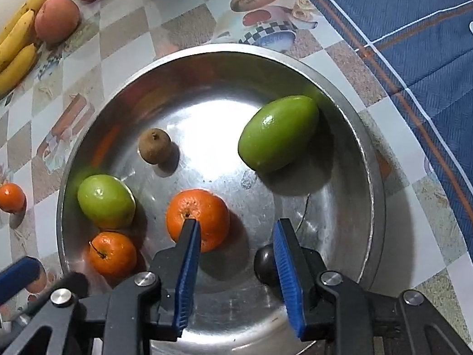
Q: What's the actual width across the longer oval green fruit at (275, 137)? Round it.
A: 4 centimetres
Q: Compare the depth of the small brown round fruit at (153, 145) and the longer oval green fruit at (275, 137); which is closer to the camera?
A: the longer oval green fruit
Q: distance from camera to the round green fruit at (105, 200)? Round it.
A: 18 centimetres
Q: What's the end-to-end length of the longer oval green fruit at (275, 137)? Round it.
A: 6 centimetres
